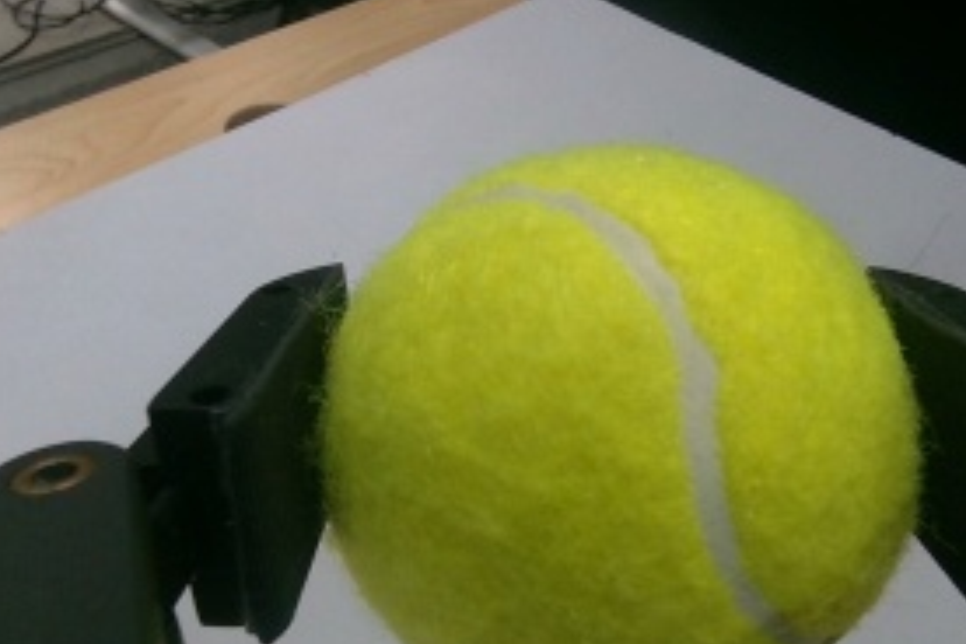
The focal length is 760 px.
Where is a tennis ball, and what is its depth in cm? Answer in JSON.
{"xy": [621, 425], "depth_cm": 7.0}
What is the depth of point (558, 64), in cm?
46.4
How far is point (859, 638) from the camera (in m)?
0.241
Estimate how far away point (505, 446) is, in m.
0.073
